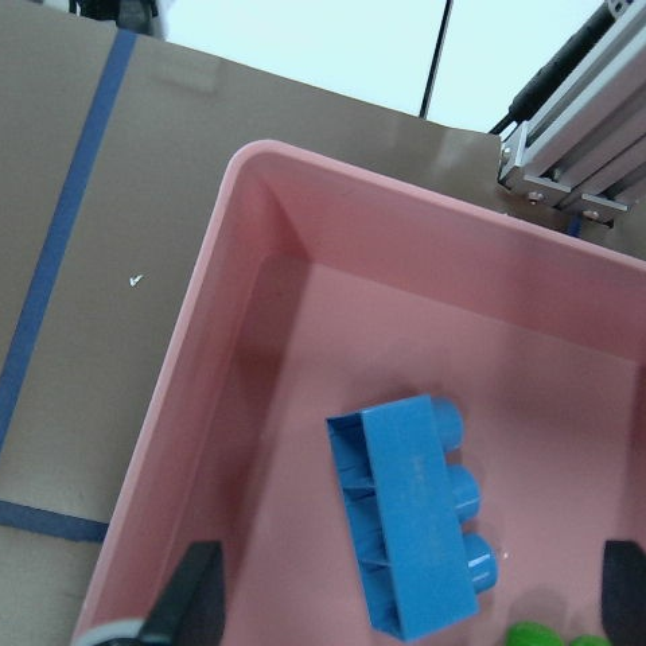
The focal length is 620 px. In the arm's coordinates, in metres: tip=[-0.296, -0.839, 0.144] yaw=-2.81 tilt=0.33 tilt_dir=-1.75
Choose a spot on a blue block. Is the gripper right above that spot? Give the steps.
Blue block: at (413, 525)
Where the gripper would land: (354, 500)
Gap right in the picture ≈ 0.024 m
Gap up in the picture ≈ -0.010 m
Picture right, in the arm's axes = (cos(yaw), sin(yaw)) = (cos(-2.81), sin(-2.81)) = (-0.946, -0.326)
Picture up, in the arm's axes = (-sin(yaw), cos(yaw)) = (0.326, -0.946)
Move = gap right × picture right + gap up × picture up = 0.024 × (-0.946, -0.326) + (-0.010) × (0.326, -0.946) = (-0.026, 0.002) m
New position = tip + move = (-0.296, -0.839) + (-0.026, 0.002) = (-0.322, -0.837) m
Distance to move = √((-0.026)² + 0.002²) = 0.026 m
Lined up (within 0.02 m)? 0.026 ≥ 0.02, so no
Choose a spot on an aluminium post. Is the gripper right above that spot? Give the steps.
Aluminium post: at (635, 109)
Where the gripper would land: (354, 500)
Gap right in the picture ≈ 0.103 m
Gap up in the picture ≈ 0.153 m
Picture right, in the arm's axes = (cos(yaw), sin(yaw)) = (cos(-2.81), sin(-2.81)) = (-0.946, -0.326)
Picture up, in the arm's axes = (-sin(yaw), cos(yaw)) = (0.326, -0.946)
Move = gap right × picture right + gap up × picture up = 0.103 × (-0.946, -0.326) + 0.153 × (0.326, -0.946) = (-0.048, -0.178) m
New position = tip + move = (-0.296, -0.839) + (-0.048, -0.178) = (-0.344, -1.017) m
Distance to move = √((-0.048)² + (-0.178)²) = 0.184 m
Lined up (within 0.02 m)? 0.184 ≥ 0.02, so no
